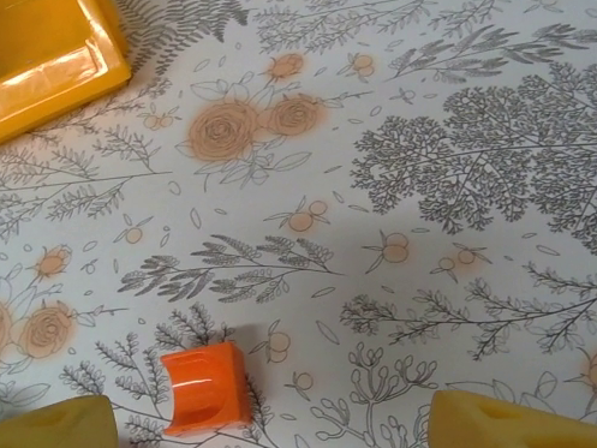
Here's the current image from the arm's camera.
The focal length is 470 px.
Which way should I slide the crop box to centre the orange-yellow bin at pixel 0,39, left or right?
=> left
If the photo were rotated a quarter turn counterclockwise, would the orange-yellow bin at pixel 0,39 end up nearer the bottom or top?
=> bottom
